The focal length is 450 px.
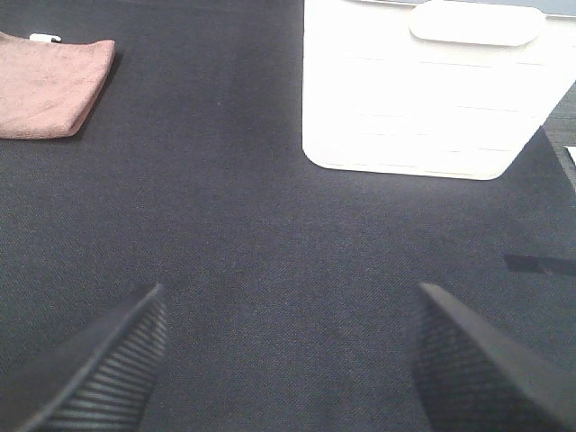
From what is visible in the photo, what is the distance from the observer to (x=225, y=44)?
0.61m

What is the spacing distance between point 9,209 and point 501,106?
1.446ft

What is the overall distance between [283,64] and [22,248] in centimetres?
36.7

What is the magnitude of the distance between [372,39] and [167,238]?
0.24 meters

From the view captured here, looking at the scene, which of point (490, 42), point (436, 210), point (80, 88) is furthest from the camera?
point (80, 88)

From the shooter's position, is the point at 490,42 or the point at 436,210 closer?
the point at 490,42

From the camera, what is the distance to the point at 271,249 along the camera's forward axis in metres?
0.40

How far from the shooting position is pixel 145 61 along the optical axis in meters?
0.57

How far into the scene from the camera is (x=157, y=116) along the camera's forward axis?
510mm

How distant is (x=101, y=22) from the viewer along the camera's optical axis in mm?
628

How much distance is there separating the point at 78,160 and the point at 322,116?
252mm

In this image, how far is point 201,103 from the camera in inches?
20.79

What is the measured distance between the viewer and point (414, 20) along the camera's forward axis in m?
0.31

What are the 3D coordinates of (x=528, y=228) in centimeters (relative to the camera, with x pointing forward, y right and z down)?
(42.7, 22.6, 2.6)

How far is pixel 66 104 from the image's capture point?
1.625ft

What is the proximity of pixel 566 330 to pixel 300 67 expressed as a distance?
41.0cm

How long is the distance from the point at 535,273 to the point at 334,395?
211 millimetres

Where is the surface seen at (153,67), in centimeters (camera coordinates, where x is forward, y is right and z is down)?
(56.7, -16.9, -16.6)

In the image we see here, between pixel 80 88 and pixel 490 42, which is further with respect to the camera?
pixel 80 88

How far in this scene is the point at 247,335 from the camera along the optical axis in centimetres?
34.7

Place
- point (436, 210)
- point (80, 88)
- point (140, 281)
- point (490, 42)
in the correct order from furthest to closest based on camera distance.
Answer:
point (80, 88) > point (436, 210) > point (140, 281) > point (490, 42)

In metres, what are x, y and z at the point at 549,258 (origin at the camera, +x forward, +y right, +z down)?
(0.406, 0.233, 0.052)

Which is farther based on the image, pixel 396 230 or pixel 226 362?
pixel 396 230
